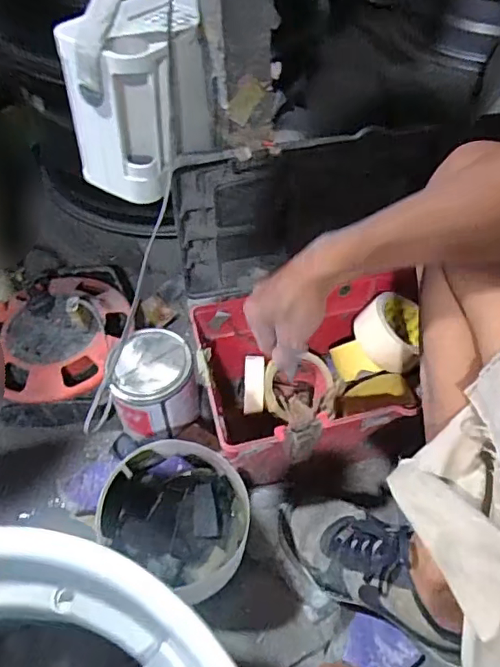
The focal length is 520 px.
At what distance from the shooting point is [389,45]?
1.018m

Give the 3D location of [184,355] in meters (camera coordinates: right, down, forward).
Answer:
(-0.078, 0.025, 0.637)

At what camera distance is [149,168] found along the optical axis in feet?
1.700

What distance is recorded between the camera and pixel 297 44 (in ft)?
2.981

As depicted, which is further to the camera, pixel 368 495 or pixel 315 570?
pixel 368 495

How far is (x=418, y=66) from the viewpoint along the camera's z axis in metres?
1.025

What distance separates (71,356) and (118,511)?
0.652 feet

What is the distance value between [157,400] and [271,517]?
0.200 meters

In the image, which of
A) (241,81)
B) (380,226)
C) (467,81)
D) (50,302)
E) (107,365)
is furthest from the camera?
(467,81)

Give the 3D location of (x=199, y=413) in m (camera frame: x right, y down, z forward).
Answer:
(-0.066, 0.104, 0.703)

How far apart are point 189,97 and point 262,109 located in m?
0.075

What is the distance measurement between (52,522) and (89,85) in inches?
19.06

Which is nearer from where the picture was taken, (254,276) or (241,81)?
(241,81)

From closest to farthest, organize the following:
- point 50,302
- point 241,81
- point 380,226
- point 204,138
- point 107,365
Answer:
point 380,226 → point 241,81 → point 204,138 → point 107,365 → point 50,302

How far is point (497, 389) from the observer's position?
15.62 inches

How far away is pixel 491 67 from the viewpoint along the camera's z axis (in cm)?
96.6

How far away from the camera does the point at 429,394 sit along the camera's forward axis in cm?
48.1

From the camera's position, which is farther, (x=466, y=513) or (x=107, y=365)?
(x=107, y=365)

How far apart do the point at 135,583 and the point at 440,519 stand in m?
0.236

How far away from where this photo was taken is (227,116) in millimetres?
499

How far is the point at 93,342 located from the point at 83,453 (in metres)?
0.141

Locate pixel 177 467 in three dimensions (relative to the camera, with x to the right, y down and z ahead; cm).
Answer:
(-8.2, 15.1, 61.1)

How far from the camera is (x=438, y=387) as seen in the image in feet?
1.555
